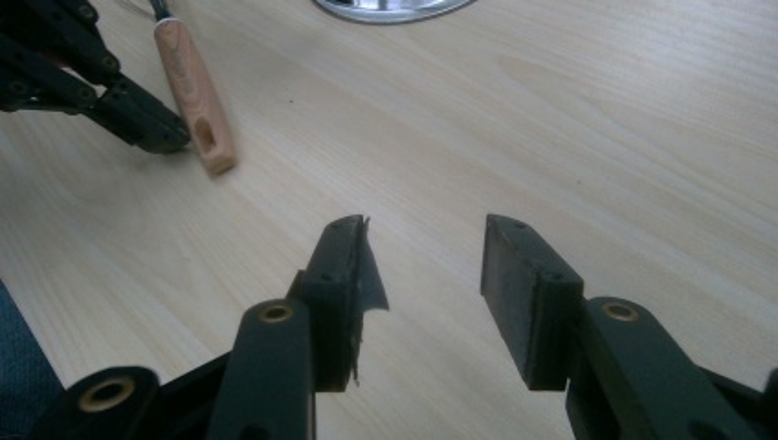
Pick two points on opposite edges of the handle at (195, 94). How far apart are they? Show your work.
Physical size ≈ 2.0 cm
Opposite edges: (177, 102), (211, 88)
Apparent size = sqrt((211 - 177)^2 + (102 - 88)^2) = 37 px
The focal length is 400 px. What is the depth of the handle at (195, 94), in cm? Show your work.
Depth = focal length * physical size / apparent size = 400 * 2.0 / 37 = 21.6 cm
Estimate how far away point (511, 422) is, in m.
0.140
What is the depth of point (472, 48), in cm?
22.9
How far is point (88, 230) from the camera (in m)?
0.207
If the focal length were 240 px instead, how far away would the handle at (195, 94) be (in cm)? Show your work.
Depth = focal length * physical size / apparent size = 240 * 2.0 / 37 = 13.0 cm
